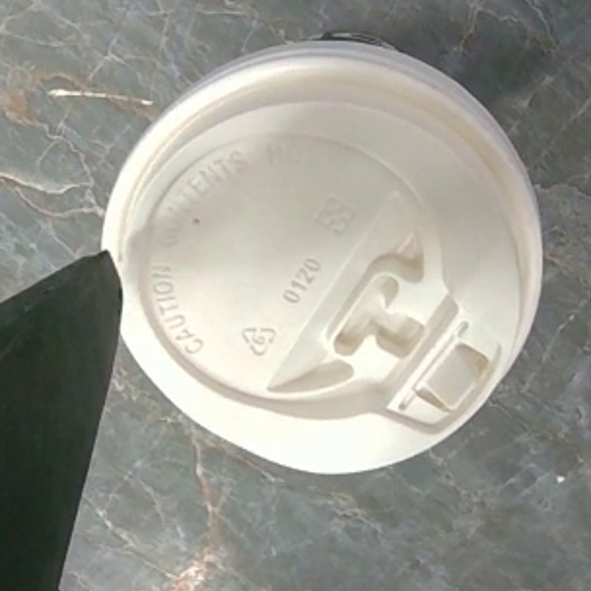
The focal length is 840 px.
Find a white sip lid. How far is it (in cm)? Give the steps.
Pixel: (323, 218)
Edge pixels: (169, 110), (486, 398)
Apparent span = √((486 − 169)² + (398 − 110)²) = 428 px
Physical span ≈ 8.4 cm
Distance = focal length × physical span / apparent span = 840 × 8.4 / 428 = 16.5 cm
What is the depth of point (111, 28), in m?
0.264
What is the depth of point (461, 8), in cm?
26.0
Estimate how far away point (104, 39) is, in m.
0.265
